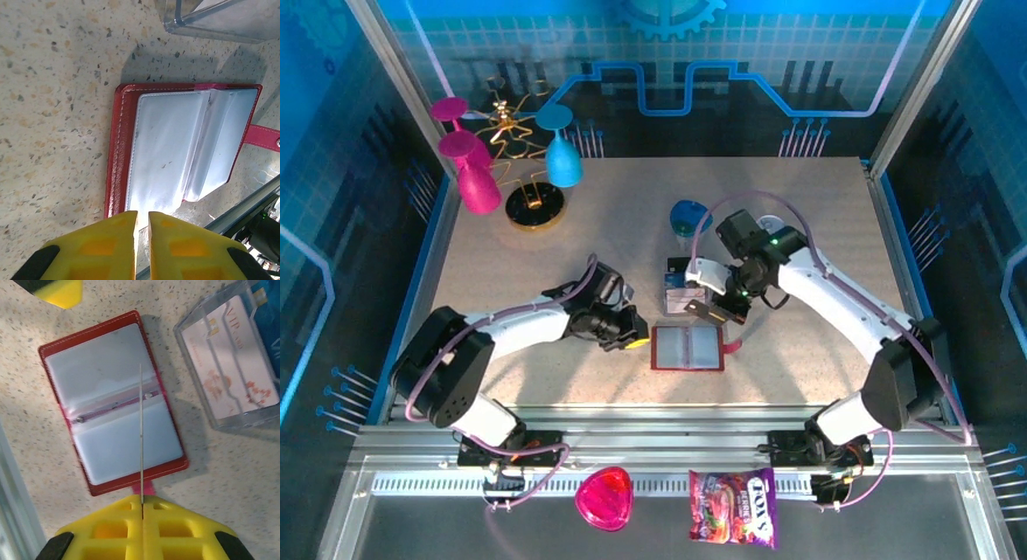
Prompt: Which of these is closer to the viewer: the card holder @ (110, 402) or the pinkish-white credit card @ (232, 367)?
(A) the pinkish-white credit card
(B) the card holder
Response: A

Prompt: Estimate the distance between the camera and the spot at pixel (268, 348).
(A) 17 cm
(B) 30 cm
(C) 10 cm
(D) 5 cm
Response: A

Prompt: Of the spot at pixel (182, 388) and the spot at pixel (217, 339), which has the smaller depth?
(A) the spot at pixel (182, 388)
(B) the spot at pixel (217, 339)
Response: B

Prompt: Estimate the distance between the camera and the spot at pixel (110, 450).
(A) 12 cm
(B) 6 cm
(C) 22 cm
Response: C

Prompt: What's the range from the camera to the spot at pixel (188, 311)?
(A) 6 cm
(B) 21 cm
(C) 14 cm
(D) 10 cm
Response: B

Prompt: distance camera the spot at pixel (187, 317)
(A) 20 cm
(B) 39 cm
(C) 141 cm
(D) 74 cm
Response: A

